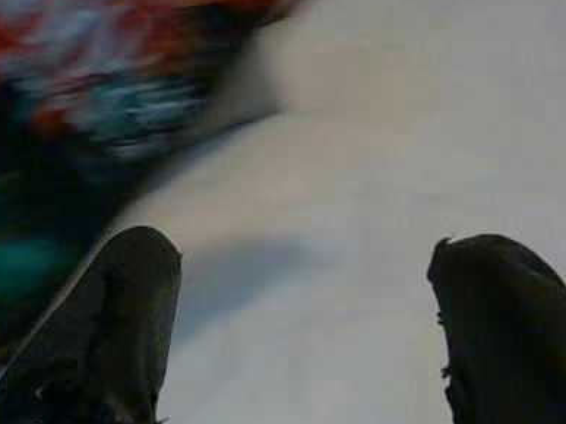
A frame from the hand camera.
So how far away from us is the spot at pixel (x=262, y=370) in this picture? 11.6 in
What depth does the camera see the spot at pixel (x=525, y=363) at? 2.8 in
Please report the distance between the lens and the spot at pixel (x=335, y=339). 12.0 in
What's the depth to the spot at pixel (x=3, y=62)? 8.1 in
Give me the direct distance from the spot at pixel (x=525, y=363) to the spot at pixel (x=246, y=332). 9.9 in
